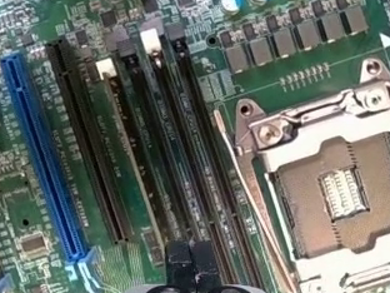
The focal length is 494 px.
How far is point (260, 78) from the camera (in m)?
0.210
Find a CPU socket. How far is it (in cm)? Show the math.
Location: (353, 199)
Edges: (315, 100), (374, 285)
Size in pixels = √((374 - 315)² + (285 - 100)²) = 194 px
Actual size ≈ 8.3 cm
Depth = focal length × actual size / size in pixels = 494 × 8.3 / 194 = 21.1 cm
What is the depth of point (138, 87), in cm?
20.7
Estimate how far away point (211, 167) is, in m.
0.208
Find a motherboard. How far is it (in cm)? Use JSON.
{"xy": [38, 225], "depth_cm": 21.7}
